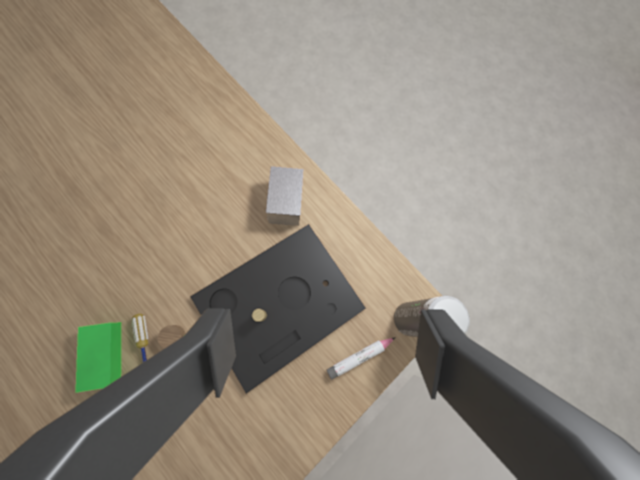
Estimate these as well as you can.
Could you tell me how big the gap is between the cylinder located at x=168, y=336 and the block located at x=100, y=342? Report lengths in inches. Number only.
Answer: 2
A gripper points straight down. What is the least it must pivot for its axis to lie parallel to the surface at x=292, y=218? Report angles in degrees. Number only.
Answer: 2
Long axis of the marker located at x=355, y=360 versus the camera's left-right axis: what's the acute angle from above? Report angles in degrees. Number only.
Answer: 26
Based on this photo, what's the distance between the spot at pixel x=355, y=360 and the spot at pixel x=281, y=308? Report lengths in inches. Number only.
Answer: 5
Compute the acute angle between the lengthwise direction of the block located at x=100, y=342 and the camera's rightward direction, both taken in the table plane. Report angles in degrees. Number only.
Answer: 82
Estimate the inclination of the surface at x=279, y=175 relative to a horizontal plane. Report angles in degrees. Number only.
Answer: 0
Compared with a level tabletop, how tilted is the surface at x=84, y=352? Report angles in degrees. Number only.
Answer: 0
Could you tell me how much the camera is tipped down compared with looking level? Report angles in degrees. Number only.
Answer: 74
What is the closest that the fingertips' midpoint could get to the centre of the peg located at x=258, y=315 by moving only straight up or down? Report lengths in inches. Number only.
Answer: 2
